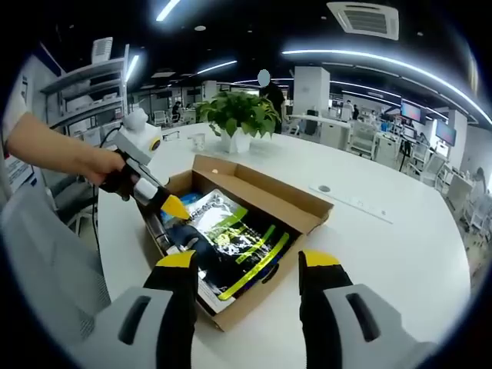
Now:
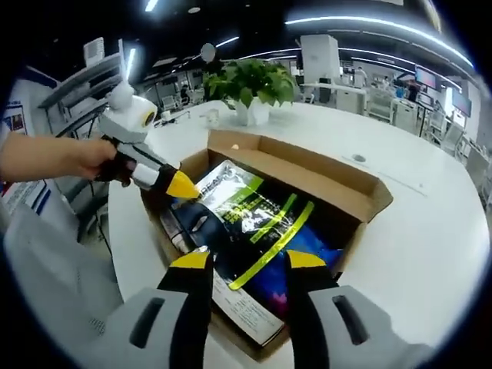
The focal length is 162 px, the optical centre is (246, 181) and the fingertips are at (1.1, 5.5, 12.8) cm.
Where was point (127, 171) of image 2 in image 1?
[131, 183]
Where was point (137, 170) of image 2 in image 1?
[140, 183]
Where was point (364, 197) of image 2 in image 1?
[316, 218]
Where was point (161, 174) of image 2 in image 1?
[159, 191]
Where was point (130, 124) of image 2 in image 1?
[140, 144]
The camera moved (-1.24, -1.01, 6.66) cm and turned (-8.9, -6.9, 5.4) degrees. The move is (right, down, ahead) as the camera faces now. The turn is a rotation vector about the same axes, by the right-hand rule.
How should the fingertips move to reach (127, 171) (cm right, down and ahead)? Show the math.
Match in image 1: (131, 183)
Lens distortion: too large to triangulate
Depth: about 16.5 cm
Right of the camera: about -15.0 cm
Down from the camera: about -1.4 cm
Offset = (right, down, depth) - fingertips = (-15.0, -1.4, 16.5) - (1.1, 5.5, 12.8) = (-16.1, -6.9, 3.7) cm
Between the fingers? no
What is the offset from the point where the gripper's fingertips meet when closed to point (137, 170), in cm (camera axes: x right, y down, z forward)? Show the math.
Match in image 1: (140, 183)
Lens distortion: too large to triangulate
Depth: about 16.1 cm
Right of the camera: about -12.9 cm
Down from the camera: about -1.4 cm
Offset = (right, down, depth) - fingertips = (-12.9, -1.4, 16.1) - (1.1, 5.5, 12.8) = (-14.0, -6.9, 3.3) cm
Between the fingers? no
